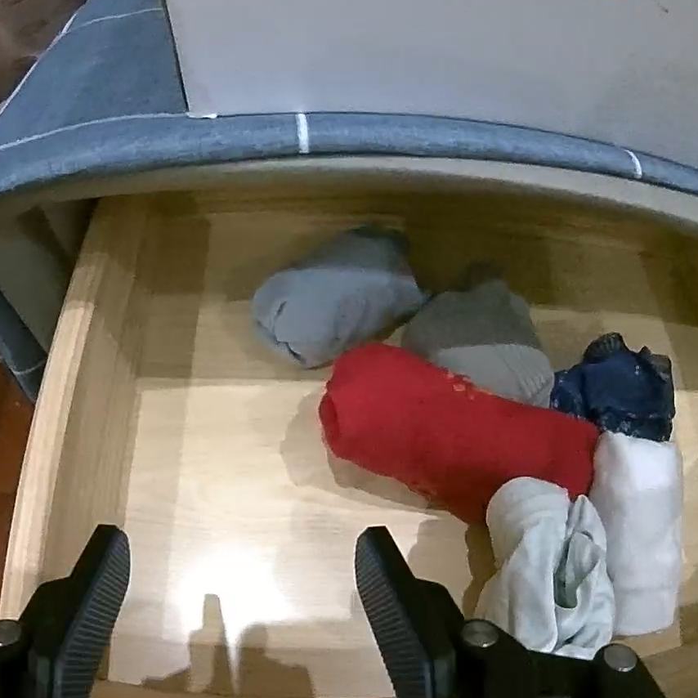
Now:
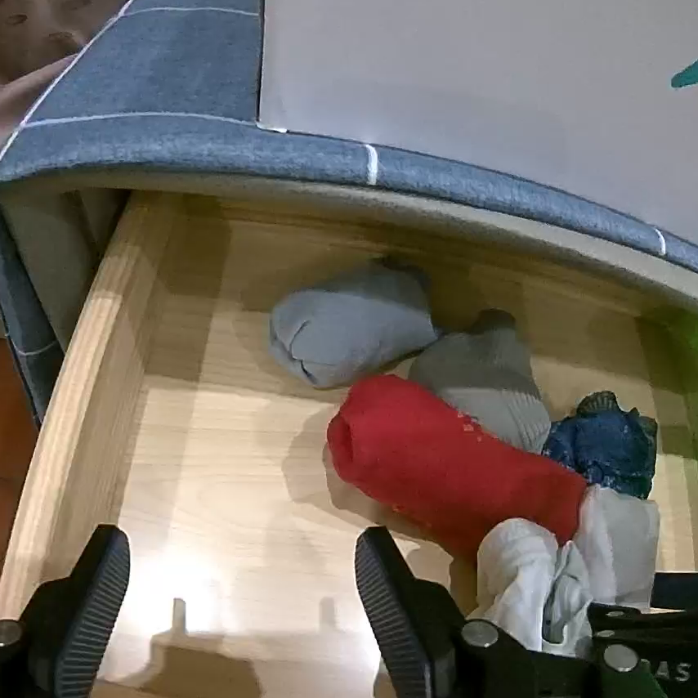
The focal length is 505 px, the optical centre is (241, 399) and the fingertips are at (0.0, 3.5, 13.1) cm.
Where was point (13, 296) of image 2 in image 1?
out of view
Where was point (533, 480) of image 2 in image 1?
[536, 435]
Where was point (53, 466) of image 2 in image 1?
[40, 476]
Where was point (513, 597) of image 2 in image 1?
[520, 561]
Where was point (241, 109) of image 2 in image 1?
[172, 102]
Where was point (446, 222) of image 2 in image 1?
[391, 177]
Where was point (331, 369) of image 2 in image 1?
[316, 347]
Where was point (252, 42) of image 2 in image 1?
[169, 36]
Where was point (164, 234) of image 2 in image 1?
[135, 237]
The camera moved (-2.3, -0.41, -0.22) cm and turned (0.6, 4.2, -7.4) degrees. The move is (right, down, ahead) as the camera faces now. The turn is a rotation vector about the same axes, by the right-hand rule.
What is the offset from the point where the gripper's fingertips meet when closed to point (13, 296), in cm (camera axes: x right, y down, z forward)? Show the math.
Same point in image 1: out of view, so can't triangulate
Estimated depth: about 21.1 cm
Right of the camera: about -10.5 cm
Down from the camera: about -4.7 cm
From the fingertips = (right, down, depth) - fingertips = (-10.5, -4.7, 21.1) - (0.0, 3.5, 13.1) = (-10.5, -8.2, 8.0) cm
Between the fingers? no
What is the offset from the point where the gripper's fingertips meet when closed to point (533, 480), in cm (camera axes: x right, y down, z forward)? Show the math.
Same point in image 1: (536, 435)
Lens distortion: too large to triangulate
Estimated depth: about 19.5 cm
Right of the camera: about 12.9 cm
Down from the camera: about 3.6 cm
From the fingertips = (right, down, depth) - fingertips = (12.9, 3.6, 19.5) - (0.0, 3.5, 13.1) = (12.9, 0.1, 6.4) cm
Between the fingers? no
